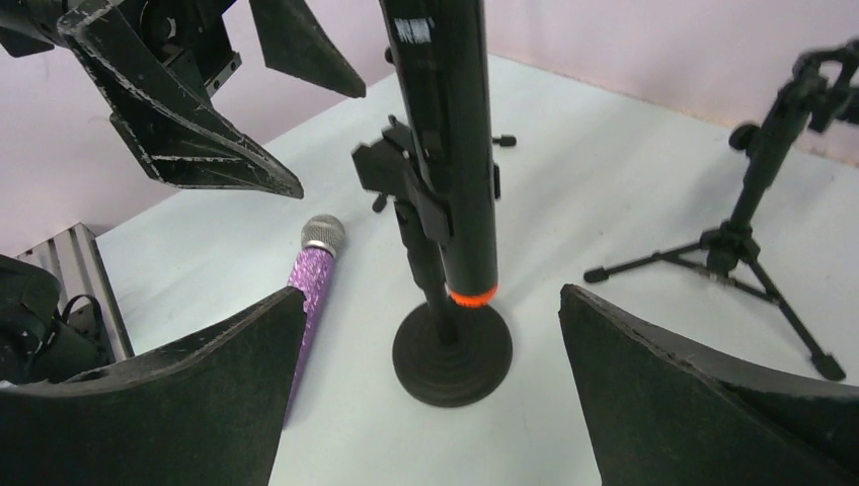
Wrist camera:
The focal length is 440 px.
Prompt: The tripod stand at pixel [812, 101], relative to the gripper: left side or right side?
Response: Should be right.

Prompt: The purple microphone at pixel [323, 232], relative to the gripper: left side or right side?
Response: Should be left.

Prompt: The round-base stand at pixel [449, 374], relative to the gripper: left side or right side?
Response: Should be right.

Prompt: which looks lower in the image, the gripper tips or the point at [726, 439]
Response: In the image, the point at [726, 439] appears lower than the gripper tips.

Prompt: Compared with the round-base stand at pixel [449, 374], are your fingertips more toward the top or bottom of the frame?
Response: The fingertips are closer to the top edge than the round-base stand at pixel [449, 374].

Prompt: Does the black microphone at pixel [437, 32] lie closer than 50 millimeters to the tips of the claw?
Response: No.

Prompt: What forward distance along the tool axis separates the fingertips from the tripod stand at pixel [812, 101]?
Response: Roughly 15.1 centimeters.

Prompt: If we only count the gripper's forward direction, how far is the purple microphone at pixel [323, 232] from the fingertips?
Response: 23.2 centimeters in the pointing direction.

